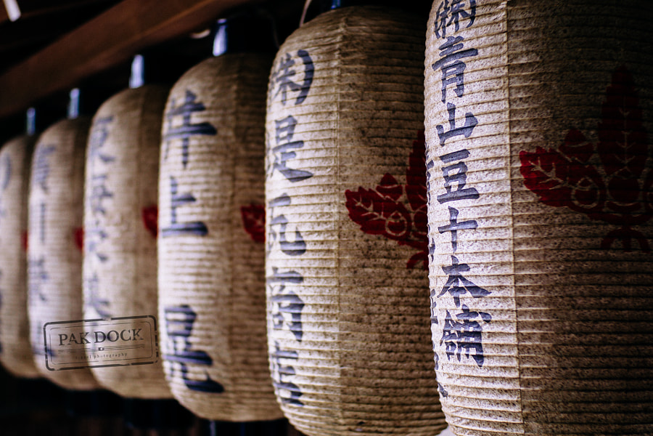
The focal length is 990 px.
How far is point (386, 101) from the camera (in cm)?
124.9
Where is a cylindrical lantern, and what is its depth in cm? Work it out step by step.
Pixel: (216, 238)
Opposite edges: (216, 418), (219, 26)
Apparent size = √((219 - 216)² + (418 - 26)²) = 392 px
True size ≈ 58.0 cm
Distance = focal length × true size / apparent size = 990 × 58.0 / 392 = 146.5 cm
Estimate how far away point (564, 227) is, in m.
1.032
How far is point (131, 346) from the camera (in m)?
1.540
